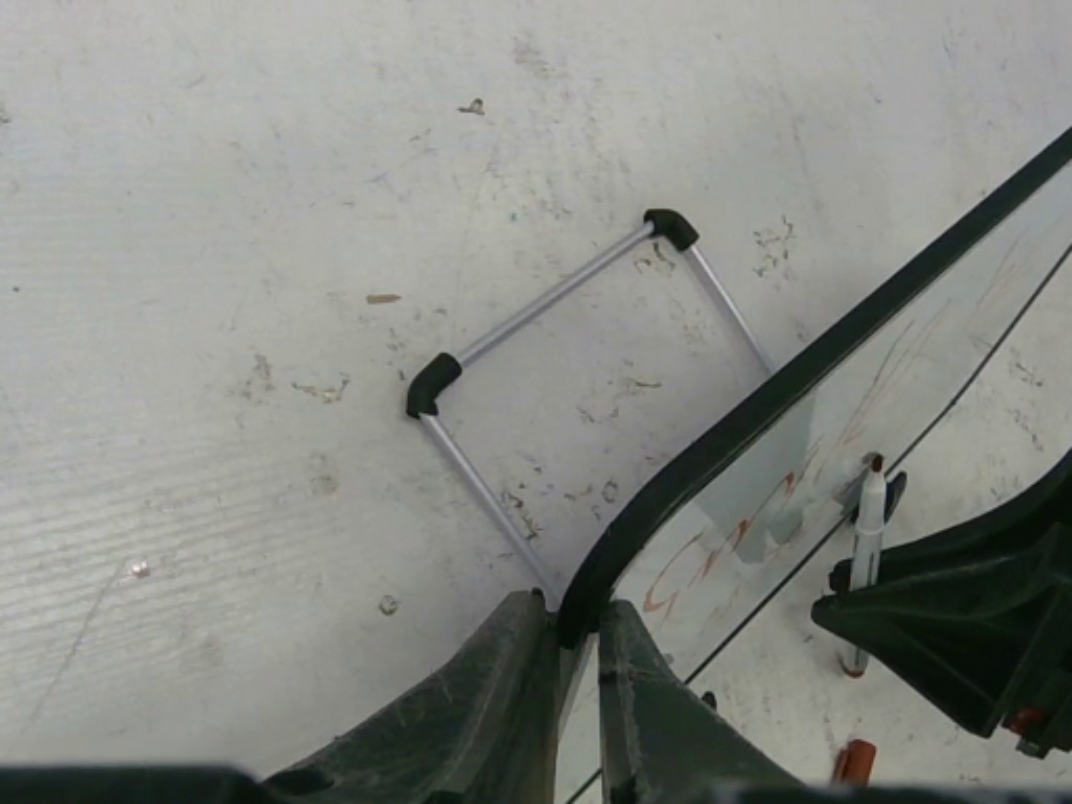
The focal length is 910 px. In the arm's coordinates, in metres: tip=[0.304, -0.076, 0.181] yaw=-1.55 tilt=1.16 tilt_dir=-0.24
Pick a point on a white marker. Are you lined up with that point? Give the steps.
White marker: at (872, 506)
Going straight down, the gripper lands at: (327, 652)
Gap right in the picture ≈ 0.193 m
Gap up in the picture ≈ 0.060 m
Picture right, in the arm's axes = (cos(yaw), sin(yaw)) = (cos(-1.55), sin(-1.55)) = (0.021, -1.000)
Picture up, in the arm's axes = (-sin(yaw), cos(yaw)) = (1.000, 0.021)
Move = gap right × picture right + gap up × picture up = 0.193 × (0.021, -1.000) + 0.060 × (1.000, 0.021) = (0.064, -0.192) m
Target = tip + move = (0.304, -0.076) + (0.064, -0.192) = (0.368, -0.268) m
Distance to move = √(0.064² + (-0.192)²) = 0.202 m
Lined up (within 0.02 m)? 0.202 ≥ 0.02, so no
